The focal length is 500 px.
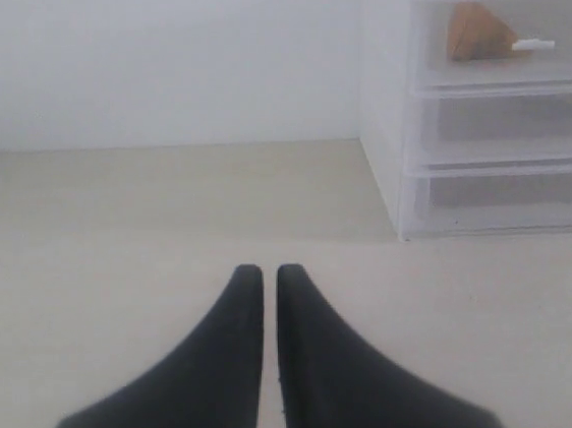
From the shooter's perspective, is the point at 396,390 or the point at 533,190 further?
the point at 533,190

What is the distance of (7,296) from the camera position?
429 mm

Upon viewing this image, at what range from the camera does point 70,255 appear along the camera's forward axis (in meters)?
0.474

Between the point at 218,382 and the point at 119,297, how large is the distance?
0.383 meters

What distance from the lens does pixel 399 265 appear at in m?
0.458

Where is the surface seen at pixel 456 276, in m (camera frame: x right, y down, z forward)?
(0.148, 0.054, 0.448)

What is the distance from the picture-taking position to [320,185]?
0.584 m

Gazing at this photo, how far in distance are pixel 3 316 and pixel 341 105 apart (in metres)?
0.453

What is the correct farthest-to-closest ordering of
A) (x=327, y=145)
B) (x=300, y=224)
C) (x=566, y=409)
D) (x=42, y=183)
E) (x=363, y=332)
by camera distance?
(x=327, y=145) > (x=42, y=183) > (x=300, y=224) > (x=363, y=332) > (x=566, y=409)

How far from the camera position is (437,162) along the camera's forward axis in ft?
1.493

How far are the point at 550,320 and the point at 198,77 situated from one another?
1.548 ft

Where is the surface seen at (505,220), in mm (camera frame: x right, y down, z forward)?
(210, 5, 493)

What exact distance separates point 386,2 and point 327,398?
0.484 meters

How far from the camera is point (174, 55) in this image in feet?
2.042

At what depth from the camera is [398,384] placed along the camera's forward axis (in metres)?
0.070

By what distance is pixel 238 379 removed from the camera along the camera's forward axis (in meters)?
0.070

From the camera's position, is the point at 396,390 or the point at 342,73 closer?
the point at 396,390

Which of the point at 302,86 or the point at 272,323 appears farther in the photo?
the point at 302,86

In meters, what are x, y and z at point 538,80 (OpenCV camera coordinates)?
(0.207, -0.110, 0.416)

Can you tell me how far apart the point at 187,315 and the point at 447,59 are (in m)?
0.294

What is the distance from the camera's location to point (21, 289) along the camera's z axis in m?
0.436

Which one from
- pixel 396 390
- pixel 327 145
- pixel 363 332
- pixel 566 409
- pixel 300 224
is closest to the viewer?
pixel 396 390

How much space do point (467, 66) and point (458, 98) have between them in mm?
26
